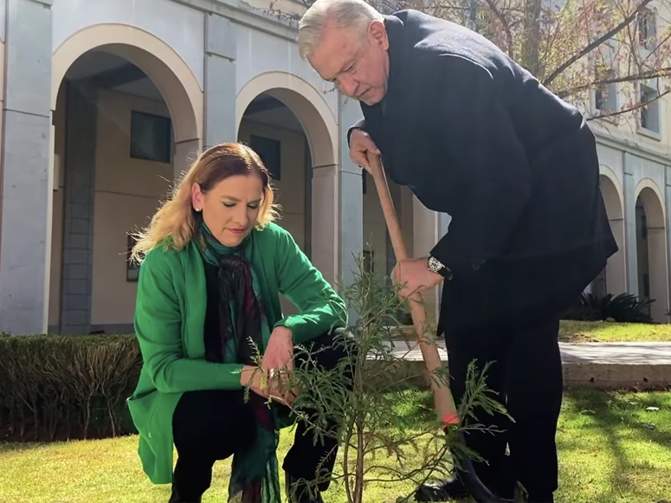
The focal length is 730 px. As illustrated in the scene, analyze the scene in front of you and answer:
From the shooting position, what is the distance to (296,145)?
59.0 feet

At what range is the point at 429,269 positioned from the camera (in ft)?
7.46

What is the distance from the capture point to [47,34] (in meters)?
8.82

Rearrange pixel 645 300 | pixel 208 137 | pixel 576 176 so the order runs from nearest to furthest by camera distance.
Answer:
pixel 576 176 < pixel 208 137 < pixel 645 300

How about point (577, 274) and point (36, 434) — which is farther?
point (36, 434)

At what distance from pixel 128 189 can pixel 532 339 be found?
42.9 ft

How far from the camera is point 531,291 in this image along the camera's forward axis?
2.38m

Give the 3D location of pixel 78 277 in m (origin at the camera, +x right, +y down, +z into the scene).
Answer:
(-4.67, 0.47, 13.42)

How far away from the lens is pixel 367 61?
2.37 metres

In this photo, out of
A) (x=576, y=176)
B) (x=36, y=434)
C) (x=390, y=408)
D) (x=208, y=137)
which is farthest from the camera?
(x=208, y=137)

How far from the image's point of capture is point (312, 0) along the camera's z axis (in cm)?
1051

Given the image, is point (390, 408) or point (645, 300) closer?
point (390, 408)

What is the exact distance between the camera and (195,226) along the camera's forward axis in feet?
8.50

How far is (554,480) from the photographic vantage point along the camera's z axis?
237 centimetres

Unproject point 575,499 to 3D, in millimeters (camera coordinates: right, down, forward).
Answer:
(967, 1001, 2889)

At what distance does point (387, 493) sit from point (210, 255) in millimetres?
1236

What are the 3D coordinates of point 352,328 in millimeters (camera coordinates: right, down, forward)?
(52, 226, 2132)

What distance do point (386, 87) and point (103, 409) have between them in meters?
4.16

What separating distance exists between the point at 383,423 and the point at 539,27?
7.69 meters

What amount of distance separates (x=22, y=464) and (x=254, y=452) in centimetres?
248

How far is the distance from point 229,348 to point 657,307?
67.5ft

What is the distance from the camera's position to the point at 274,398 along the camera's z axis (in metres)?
2.29

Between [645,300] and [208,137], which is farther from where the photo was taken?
[645,300]
